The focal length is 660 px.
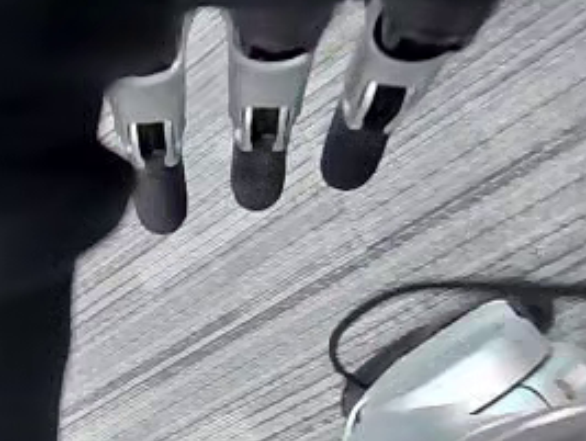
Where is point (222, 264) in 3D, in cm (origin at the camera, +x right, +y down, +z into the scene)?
(-6.5, 4.0, 62.9)

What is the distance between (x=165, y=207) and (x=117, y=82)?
0.391 feet

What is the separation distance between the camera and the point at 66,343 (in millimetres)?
69

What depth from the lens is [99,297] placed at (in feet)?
2.17

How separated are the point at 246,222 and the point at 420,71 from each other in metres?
0.48

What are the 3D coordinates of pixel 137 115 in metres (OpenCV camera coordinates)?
(-0.034, -0.023, 0.151)

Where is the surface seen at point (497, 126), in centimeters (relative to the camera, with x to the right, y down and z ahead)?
(15.5, -6.9, 58.1)

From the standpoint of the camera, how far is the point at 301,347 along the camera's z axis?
1.973ft

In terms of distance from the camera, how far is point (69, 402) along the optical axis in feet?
2.17

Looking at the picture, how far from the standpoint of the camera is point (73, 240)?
0.06 metres

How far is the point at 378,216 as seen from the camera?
59.6cm

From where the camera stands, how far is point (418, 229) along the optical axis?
58.7 cm

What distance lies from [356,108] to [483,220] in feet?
1.40

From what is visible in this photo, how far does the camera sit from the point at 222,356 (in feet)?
2.03

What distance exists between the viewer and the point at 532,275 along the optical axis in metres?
0.56

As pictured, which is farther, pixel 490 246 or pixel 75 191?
pixel 490 246

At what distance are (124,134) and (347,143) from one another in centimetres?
5.9

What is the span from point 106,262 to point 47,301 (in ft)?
2.06

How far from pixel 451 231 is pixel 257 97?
0.43m
